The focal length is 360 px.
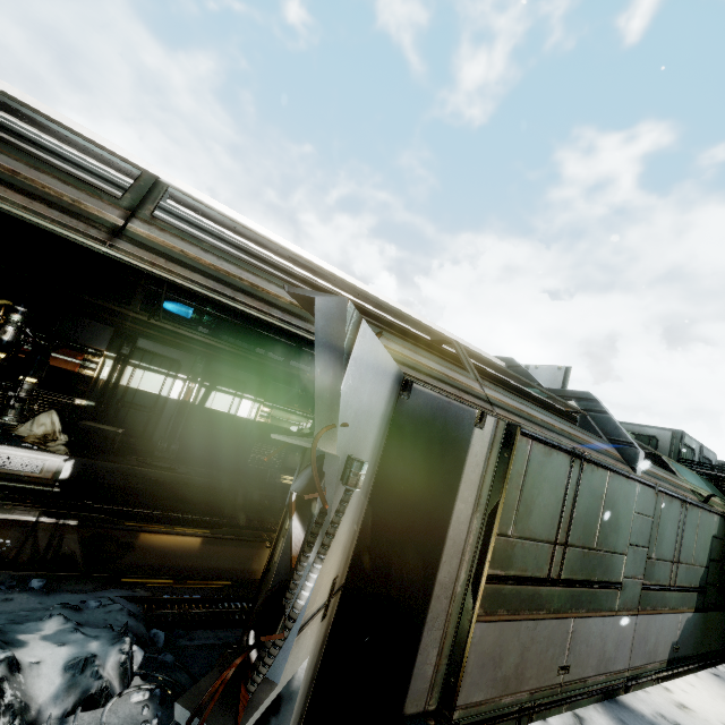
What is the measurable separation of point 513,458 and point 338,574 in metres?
2.05

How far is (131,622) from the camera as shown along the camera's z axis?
3.60 metres

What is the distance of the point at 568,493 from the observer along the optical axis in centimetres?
408

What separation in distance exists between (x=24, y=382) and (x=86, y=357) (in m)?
1.86

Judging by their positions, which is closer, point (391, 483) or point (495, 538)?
point (391, 483)

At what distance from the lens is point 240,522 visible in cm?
749

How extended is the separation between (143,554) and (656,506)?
24.7 ft

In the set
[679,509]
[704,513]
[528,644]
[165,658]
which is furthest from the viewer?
[704,513]

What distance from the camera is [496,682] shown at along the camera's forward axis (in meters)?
3.48

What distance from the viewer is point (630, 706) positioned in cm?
477

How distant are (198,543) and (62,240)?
18.2 feet

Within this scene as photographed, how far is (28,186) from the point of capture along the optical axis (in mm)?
1980

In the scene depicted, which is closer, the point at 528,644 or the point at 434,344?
the point at 528,644

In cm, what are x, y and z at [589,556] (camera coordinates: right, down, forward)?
(274, 234, 438)

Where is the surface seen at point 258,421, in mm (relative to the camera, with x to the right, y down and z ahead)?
(-3058, 1755, 10695)

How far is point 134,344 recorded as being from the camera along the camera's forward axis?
8984 mm

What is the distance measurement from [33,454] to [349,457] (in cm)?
760

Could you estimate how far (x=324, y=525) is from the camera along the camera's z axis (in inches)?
77.9

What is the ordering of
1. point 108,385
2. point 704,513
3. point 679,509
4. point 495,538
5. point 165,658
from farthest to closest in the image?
point 108,385 > point 704,513 > point 679,509 > point 495,538 > point 165,658

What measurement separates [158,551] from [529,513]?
521 cm

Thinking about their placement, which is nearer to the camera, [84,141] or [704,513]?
[84,141]

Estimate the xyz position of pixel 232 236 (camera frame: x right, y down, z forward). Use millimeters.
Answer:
(-1282, -1248, 3582)

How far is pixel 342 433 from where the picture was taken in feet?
5.95
